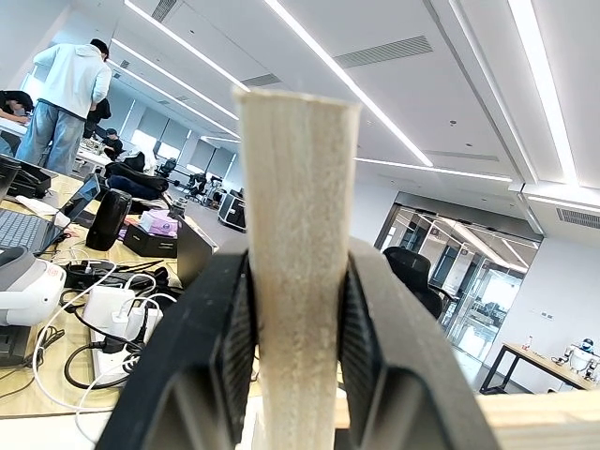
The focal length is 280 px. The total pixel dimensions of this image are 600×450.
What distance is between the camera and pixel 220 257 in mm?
77

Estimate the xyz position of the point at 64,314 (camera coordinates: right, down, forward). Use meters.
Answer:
(-0.498, 0.175, 0.604)

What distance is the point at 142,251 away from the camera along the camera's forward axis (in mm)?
1118

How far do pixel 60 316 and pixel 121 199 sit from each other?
1.715 ft

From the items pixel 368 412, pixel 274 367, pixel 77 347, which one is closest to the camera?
pixel 368 412

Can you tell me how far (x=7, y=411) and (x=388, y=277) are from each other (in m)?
0.562

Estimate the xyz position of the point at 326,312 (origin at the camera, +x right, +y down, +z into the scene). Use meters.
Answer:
(0.007, 0.021, 0.074)

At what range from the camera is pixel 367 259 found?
0.248 ft

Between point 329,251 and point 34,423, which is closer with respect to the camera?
point 329,251

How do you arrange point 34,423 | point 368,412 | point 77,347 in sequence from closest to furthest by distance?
point 368,412 < point 34,423 < point 77,347

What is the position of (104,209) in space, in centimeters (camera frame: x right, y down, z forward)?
(-66.9, -7.9, 98.3)

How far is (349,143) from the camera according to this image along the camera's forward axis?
62 mm

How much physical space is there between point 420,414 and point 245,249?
0.054 m

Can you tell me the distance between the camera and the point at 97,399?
45.1 cm

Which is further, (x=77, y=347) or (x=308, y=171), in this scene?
(x=77, y=347)

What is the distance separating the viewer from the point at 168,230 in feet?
4.009

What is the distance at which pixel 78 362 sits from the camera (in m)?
0.505

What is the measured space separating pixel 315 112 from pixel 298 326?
0.175 ft

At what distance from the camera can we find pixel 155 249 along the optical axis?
1.158 metres

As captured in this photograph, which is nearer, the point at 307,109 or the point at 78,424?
the point at 307,109

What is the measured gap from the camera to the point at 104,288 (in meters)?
0.577

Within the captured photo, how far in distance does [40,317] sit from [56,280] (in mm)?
81

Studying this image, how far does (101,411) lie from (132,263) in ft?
2.186
